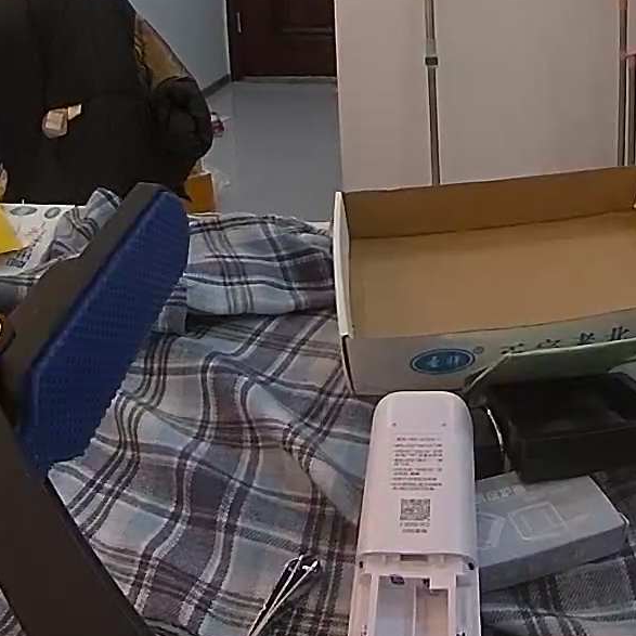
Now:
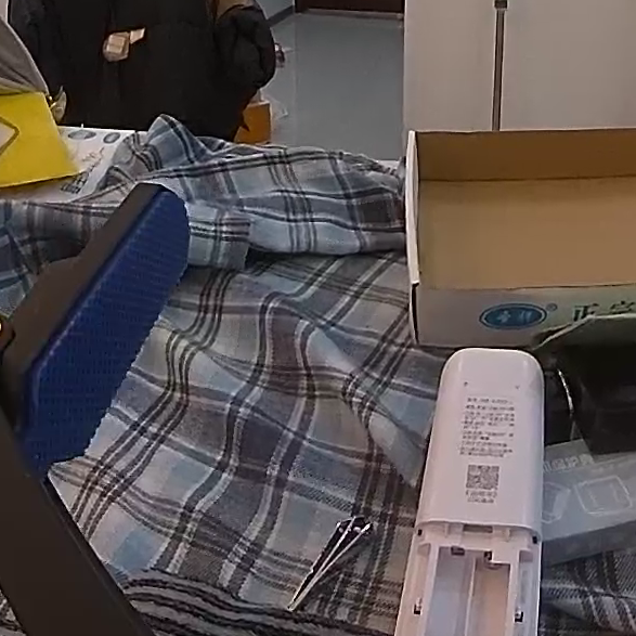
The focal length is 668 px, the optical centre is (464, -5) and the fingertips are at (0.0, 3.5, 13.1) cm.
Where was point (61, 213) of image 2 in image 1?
[7, 286]
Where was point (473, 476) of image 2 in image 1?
[406, 509]
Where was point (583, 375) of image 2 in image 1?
[511, 411]
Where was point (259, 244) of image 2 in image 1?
[197, 308]
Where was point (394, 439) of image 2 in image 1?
[334, 482]
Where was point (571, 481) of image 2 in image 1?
[505, 510]
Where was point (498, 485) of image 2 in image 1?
[431, 516]
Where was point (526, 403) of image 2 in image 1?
[453, 439]
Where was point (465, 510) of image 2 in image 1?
[400, 541]
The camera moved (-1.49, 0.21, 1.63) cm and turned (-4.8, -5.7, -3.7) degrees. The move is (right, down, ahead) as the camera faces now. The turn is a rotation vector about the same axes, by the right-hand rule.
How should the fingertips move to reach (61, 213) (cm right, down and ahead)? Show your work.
Match in image 1: (7, 286)
Lens distortion: too large to triangulate
Depth ≈ 28.4 cm
Right of the camera ≈ -20.7 cm
Down from the camera ≈ 11.2 cm
From the fingertips = (right, down, depth) − fingertips = (-20.7, 11.2, 28.4) − (0.0, 3.5, 13.1) = (-20.7, 7.7, 15.3) cm
If I closed now, would that point be between the fingertips? no
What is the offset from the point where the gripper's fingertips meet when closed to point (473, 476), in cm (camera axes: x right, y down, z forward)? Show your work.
Match in image 1: (406, 509)
Lens distortion: too large to triangulate
Depth ≈ 17.4 cm
Right of the camera ≈ 0.3 cm
Down from the camera ≈ 15.5 cm
From the fingertips = (right, down, depth) − fingertips = (0.3, 15.5, 17.4) − (0.0, 3.5, 13.1) = (0.3, 12.0, 4.3) cm
If I closed now, would that point be between the fingertips? no
